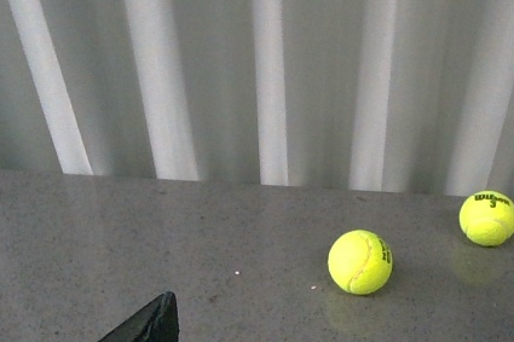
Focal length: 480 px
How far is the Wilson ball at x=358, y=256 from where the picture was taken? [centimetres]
48.8 centimetres
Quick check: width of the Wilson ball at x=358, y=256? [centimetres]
6.8 centimetres
